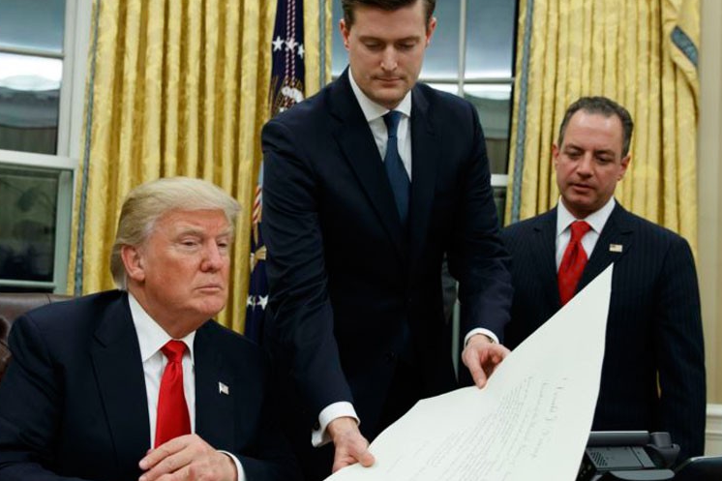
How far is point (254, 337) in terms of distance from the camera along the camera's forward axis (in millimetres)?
3926

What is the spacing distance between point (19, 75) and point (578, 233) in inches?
103

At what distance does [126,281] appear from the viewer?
2073mm

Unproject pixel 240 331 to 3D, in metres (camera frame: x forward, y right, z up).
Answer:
(4.17, -0.48, -0.37)

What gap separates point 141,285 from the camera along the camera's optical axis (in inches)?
79.8

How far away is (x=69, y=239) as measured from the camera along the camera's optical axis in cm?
430

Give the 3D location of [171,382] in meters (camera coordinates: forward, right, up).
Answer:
(1.93, -0.35, -0.27)

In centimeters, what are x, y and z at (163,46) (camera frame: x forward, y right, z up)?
(414, -79, 77)

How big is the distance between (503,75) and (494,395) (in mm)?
3409

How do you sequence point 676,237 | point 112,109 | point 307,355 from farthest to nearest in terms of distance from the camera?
point 112,109
point 676,237
point 307,355

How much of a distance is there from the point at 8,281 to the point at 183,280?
2.48 meters

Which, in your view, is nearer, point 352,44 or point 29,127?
point 352,44

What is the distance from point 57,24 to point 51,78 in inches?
9.3

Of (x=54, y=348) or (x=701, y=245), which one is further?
(x=701, y=245)

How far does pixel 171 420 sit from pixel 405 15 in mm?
867

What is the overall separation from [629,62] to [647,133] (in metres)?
0.30

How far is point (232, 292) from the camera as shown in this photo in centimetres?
416

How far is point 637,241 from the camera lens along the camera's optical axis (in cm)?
279

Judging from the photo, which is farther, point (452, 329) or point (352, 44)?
point (452, 329)

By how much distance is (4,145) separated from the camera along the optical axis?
14.0ft

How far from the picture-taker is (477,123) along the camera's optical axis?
2246 millimetres

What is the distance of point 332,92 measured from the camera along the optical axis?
7.11 ft

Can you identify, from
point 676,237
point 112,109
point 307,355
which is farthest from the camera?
point 112,109
